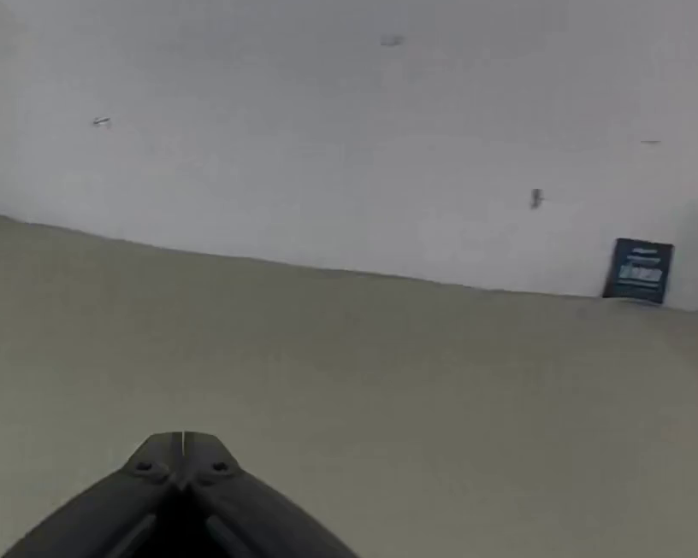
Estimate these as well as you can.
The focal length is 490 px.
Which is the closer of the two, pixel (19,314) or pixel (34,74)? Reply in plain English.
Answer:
Pixel (19,314) is closer to the camera.
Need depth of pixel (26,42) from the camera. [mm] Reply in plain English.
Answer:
I'd estimate 872mm.
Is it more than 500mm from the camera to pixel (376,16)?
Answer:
Yes.
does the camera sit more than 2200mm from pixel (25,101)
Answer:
No.
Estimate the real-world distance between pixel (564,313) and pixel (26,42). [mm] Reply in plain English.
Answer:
About 1333mm apart.
